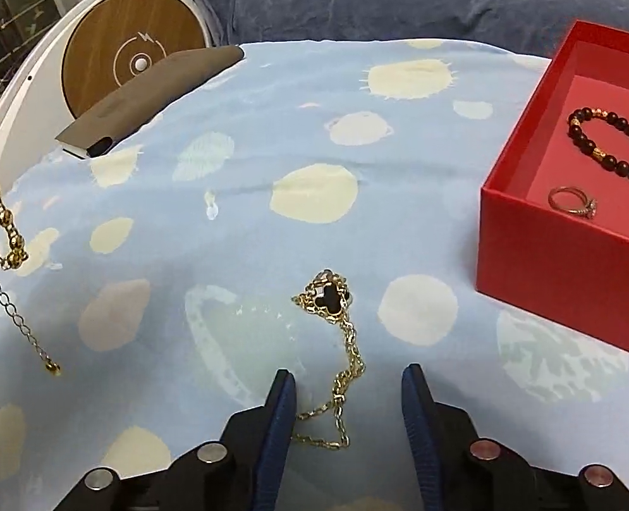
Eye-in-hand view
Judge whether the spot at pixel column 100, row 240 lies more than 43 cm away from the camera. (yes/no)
no

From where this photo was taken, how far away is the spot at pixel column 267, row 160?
around 22.7 cm

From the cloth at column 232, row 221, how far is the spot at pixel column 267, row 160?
around 5.0 cm

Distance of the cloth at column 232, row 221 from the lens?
around 19.7 cm

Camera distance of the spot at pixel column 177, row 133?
around 29.3 cm

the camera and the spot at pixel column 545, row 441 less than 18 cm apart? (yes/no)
yes

